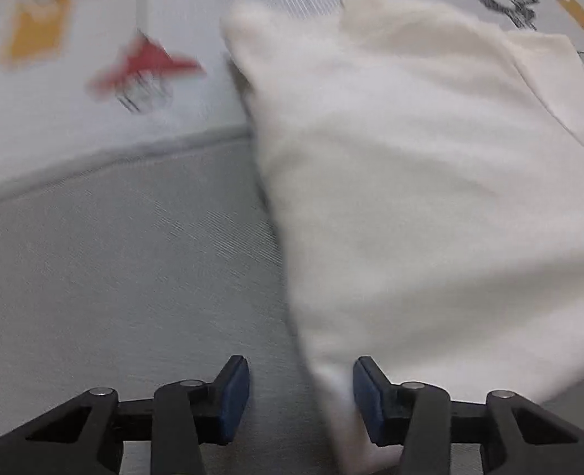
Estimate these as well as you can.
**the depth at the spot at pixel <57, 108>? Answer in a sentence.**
The camera sees the spot at pixel <57, 108> at a depth of 23.9 cm.

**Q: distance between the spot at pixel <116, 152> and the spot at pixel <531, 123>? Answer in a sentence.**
The distance from the spot at pixel <116, 152> to the spot at pixel <531, 123> is 24.2 cm.

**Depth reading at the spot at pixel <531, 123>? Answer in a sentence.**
The spot at pixel <531, 123> is at a depth of 20.2 cm.

